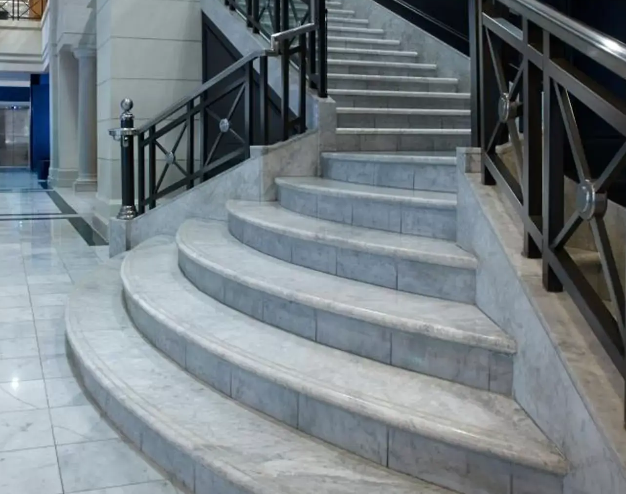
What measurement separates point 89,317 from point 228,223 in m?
1.04

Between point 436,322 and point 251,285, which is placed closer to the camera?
point 436,322

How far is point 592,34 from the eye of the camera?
1.72 metres

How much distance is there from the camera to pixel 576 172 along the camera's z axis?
242 centimetres

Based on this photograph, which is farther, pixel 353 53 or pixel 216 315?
pixel 353 53

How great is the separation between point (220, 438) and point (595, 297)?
3.76ft

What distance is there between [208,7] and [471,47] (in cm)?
440

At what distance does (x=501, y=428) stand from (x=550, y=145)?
81 centimetres

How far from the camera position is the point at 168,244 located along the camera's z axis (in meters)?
4.45

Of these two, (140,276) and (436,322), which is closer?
(436,322)

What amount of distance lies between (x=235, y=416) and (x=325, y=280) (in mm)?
721

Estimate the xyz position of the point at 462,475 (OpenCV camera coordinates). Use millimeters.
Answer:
(366, 586, 1872)

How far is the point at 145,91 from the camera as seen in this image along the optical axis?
6389 mm

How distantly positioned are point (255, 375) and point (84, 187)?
8.77 m

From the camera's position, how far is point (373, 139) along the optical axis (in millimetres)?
4321

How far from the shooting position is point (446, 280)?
2.45 m

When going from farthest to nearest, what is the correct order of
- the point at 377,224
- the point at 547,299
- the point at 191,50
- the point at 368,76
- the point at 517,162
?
the point at 191,50 > the point at 368,76 > the point at 377,224 > the point at 517,162 > the point at 547,299

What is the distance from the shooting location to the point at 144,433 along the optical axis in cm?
226

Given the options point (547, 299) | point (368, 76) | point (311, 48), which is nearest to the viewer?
point (547, 299)

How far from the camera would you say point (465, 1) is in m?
5.70

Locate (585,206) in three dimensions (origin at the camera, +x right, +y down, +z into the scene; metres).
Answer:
(0.67, -0.12, 1.80)

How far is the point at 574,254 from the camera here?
232 cm

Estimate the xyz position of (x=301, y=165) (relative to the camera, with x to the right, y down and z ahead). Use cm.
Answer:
(-10, -53, 413)
